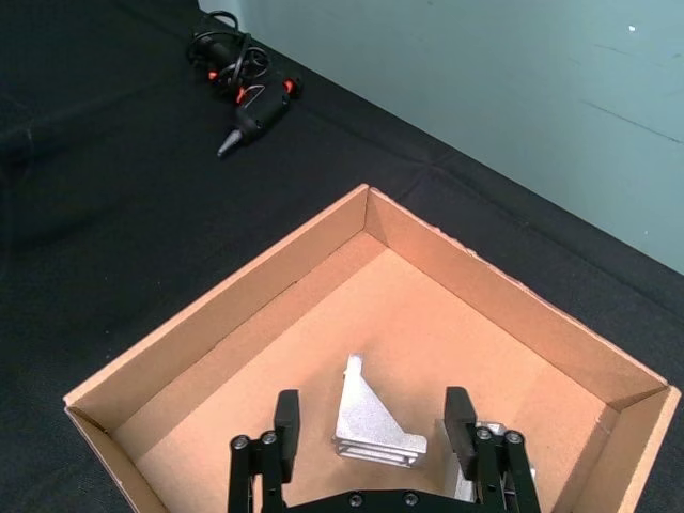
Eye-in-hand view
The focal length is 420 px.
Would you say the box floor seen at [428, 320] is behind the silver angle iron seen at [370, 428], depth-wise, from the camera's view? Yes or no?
yes

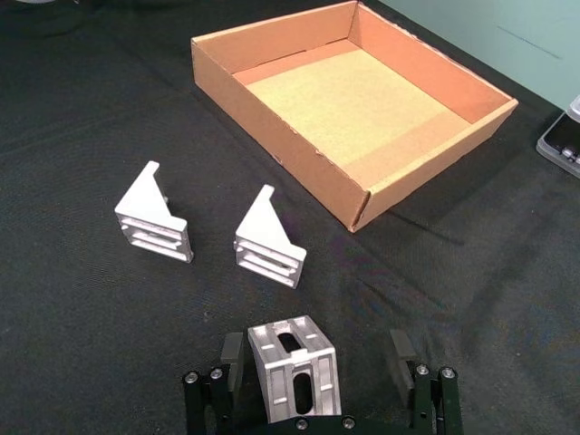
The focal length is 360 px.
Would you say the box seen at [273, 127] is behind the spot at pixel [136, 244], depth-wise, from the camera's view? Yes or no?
yes

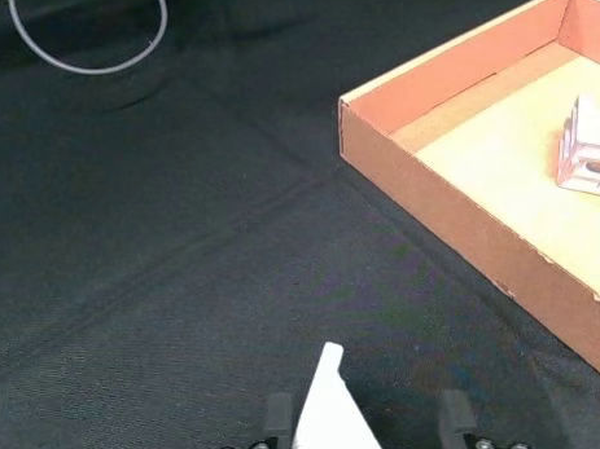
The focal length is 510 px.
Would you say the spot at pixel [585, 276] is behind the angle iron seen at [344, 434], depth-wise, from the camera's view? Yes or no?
yes

